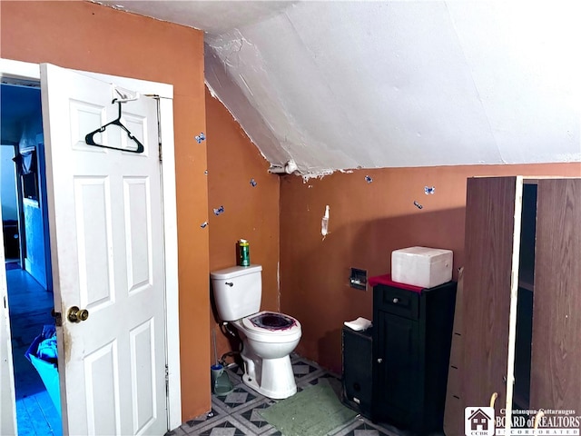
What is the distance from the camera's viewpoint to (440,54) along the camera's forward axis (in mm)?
1814

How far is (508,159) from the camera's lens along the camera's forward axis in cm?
210

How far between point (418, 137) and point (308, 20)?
0.85m

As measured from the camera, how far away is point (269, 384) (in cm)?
282

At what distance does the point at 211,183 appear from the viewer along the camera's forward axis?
119 inches

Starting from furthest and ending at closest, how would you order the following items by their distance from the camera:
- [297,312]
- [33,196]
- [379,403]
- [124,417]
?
[33,196] > [297,312] > [379,403] > [124,417]

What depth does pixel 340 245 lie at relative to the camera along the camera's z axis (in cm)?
304

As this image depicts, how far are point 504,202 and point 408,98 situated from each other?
3.00 feet

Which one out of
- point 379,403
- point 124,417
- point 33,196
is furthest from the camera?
point 33,196

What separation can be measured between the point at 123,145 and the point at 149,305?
82cm

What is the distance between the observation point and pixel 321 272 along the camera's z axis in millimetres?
3209

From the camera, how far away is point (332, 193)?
10.1 ft

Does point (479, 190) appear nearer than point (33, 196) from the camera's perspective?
Yes

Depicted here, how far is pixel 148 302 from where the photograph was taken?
2.17m

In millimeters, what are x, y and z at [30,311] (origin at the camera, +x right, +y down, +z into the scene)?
(-2812, 1006, 4555)

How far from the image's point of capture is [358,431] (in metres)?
2.41

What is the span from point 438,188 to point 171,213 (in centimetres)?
152

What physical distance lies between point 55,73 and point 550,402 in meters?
2.09

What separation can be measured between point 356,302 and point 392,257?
2.31 feet

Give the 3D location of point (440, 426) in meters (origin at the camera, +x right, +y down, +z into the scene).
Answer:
(0.84, 1.16, 2.36)

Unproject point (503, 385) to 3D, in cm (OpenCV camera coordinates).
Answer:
(71, 55, 140)

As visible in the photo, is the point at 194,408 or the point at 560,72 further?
the point at 194,408
